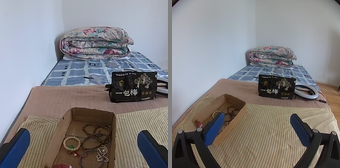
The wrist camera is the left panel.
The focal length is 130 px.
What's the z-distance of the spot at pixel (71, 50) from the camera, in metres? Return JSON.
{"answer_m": 1.255}
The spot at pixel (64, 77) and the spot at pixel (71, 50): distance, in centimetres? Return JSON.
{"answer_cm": 42.8}
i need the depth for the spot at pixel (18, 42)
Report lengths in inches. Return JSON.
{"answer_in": 22.1}
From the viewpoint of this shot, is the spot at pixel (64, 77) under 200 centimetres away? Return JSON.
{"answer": true}
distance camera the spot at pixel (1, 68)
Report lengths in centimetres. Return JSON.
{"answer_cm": 44.1}
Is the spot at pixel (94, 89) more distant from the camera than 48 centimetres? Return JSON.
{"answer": true}
